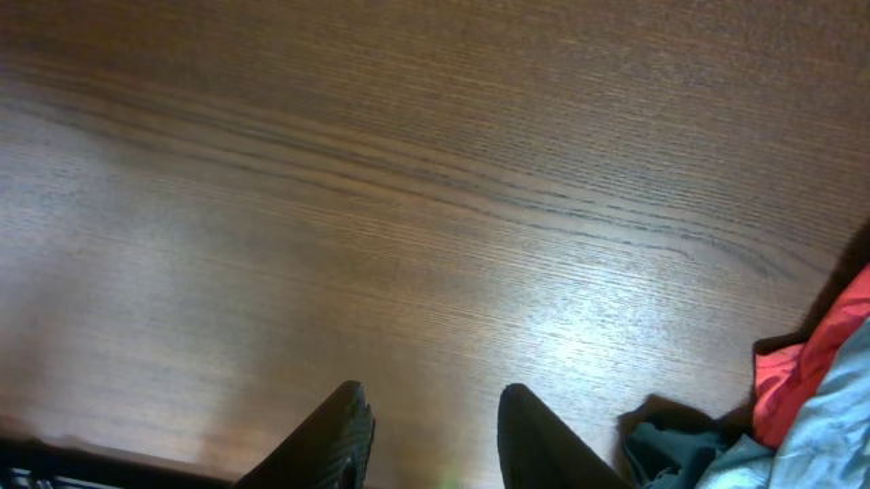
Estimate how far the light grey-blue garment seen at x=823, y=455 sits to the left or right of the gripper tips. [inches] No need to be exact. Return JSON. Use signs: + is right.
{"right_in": 9}
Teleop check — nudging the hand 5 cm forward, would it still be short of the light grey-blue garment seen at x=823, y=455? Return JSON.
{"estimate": true}
